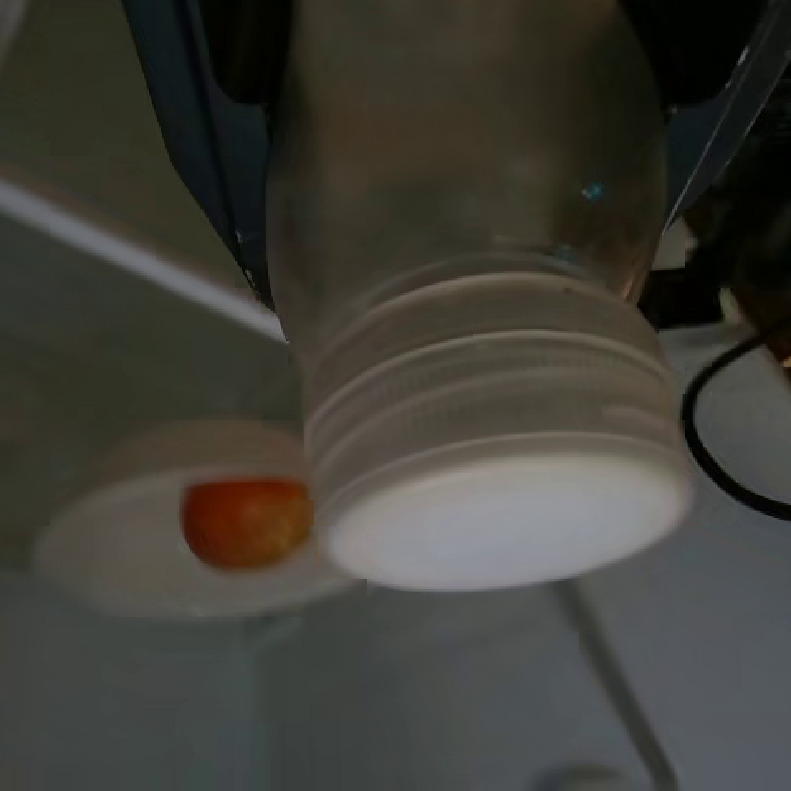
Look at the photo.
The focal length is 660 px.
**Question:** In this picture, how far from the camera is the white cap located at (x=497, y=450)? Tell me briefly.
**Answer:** Roughly 58 mm from the viewpoint.

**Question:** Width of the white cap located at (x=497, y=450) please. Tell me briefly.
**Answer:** Approximately 38 mm.

